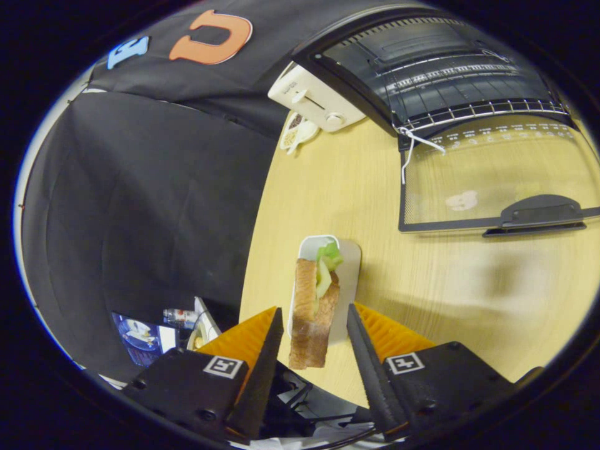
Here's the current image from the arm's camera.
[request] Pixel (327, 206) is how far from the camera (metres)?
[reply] 0.305 metres
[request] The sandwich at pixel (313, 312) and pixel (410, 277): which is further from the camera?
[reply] pixel (410, 277)
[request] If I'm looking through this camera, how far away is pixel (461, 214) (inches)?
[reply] 6.0 inches
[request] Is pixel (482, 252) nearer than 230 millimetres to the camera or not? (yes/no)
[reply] yes
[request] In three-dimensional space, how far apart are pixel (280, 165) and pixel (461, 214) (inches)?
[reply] 16.0 inches
